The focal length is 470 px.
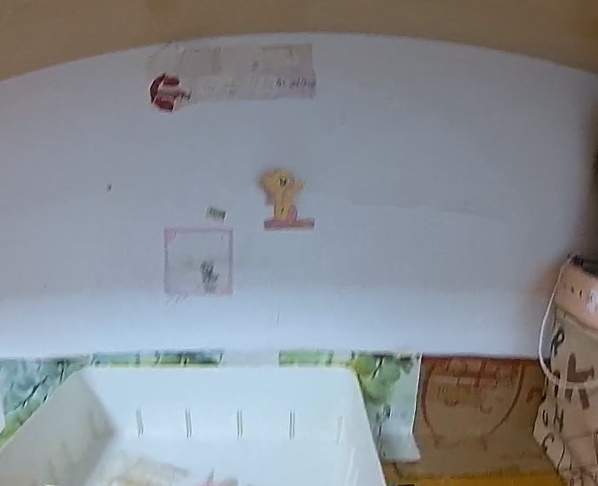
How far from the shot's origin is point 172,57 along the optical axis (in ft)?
1.47

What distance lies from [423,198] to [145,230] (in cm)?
28.5

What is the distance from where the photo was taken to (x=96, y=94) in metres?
0.45

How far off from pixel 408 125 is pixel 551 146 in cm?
16.6

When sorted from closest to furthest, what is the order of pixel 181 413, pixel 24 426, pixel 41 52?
pixel 24 426, pixel 41 52, pixel 181 413

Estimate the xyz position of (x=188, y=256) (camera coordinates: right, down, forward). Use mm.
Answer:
(-112, 12, 473)

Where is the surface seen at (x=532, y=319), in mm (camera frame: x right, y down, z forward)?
(267, 71, 484)

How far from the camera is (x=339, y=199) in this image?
0.47 m

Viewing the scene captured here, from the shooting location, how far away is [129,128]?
1.494 ft

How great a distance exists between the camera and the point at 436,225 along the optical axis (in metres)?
0.47

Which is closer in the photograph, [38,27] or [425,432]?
[38,27]

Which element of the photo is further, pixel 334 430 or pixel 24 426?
pixel 334 430

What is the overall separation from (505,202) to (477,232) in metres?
0.05

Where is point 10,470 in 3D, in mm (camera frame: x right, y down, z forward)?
(-240, 179, 302)

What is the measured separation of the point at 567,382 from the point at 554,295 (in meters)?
0.10

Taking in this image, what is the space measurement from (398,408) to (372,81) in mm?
348

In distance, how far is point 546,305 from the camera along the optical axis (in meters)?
0.48

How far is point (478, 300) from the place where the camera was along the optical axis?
48.1 centimetres

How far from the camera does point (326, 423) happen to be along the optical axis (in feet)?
1.59

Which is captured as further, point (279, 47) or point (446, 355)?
point (446, 355)

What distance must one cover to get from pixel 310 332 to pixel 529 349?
0.26m

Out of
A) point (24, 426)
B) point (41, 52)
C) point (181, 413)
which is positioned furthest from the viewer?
point (181, 413)

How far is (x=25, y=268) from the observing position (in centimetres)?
47.1
